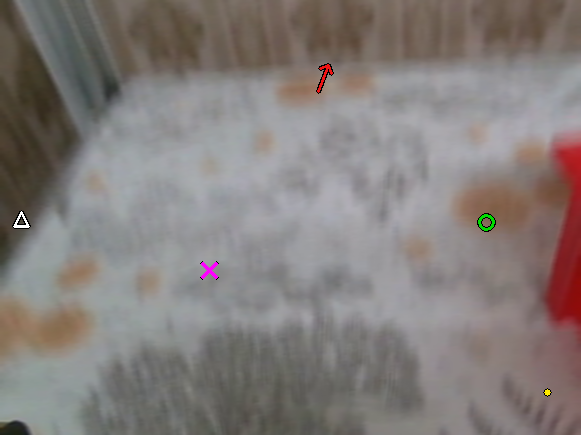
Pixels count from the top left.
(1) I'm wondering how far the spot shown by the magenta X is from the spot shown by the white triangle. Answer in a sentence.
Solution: The direct distance between the spot shown by the white triangle and the spot shown by the magenta X works out to 21.3 centimetres.
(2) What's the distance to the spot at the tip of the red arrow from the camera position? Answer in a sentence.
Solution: The estimated depth of the spot at the tip of the red arrow from the camera is 49.4 centimetres.
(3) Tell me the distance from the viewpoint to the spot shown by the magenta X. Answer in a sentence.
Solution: Seen from the camera, the spot shown by the magenta X lies at a depth of 31.7 centimetres.
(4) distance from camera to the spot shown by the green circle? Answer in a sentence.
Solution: The distance between the lens and the spot shown by the green circle is 31.1 centimetres.
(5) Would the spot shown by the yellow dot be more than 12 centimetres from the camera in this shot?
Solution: Yes
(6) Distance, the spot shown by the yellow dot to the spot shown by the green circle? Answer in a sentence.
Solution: The vector from the spot shown by the yellow dot to the spot shown by the green circle has a length of 10.3 centimetres.
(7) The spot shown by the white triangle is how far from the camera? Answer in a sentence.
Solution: The range from the camera to the spot shown by the white triangle is 45.0 centimetres.
